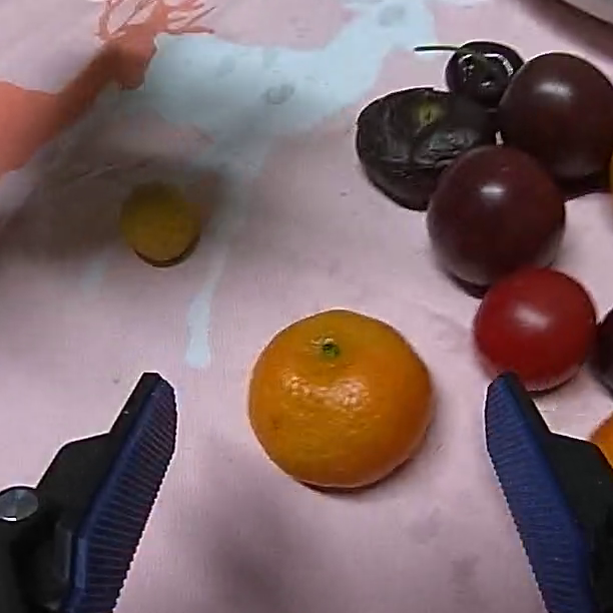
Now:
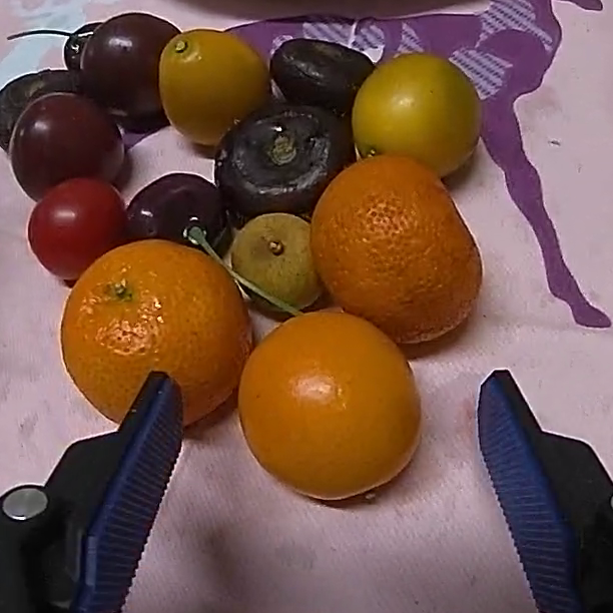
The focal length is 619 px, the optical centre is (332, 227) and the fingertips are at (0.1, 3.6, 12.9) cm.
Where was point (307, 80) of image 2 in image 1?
out of view
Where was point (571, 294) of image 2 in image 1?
out of view
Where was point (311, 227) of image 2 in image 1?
out of view
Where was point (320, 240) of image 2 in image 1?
out of view
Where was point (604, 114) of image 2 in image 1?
out of view
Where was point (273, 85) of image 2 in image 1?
out of view
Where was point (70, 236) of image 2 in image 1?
[541, 348]
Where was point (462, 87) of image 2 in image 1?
out of view
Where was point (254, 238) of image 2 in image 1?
out of view
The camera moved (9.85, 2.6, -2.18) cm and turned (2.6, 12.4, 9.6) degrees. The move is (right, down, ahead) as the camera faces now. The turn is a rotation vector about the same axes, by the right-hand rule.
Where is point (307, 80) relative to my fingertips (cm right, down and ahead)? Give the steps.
In image 1: out of view, so can't triangulate
Estimated depth ~ 19.0 cm
Right of the camera = (x - centre x) * depth / focal length = (307 - 332) * 19.0 / 619 = -0.8 cm
Down from the camera = (y - centre y) * depth / focal length = (80 - 227) * 19.0 / 619 = -4.5 cm
Offset = (right, down, depth) - fingertips = (-0.8, -4.5, 19.0) - (0.1, 3.6, 12.9) = (-0.9, -8.1, 6.1) cm
Would the fingertips close on that exact spot? no
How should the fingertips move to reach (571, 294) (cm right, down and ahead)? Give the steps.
In image 1: out of view, so can't triangulate
Estimated depth ~ 15.4 cm
Right of the camera ~ 6.3 cm
Down from the camera ~ 1.8 cm
Offset = (right, down, depth) - fingertips = (6.3, 1.8, 15.4) - (0.1, 3.6, 12.9) = (6.2, -1.8, 2.5) cm
Would the fingertips close on that exact spot? no
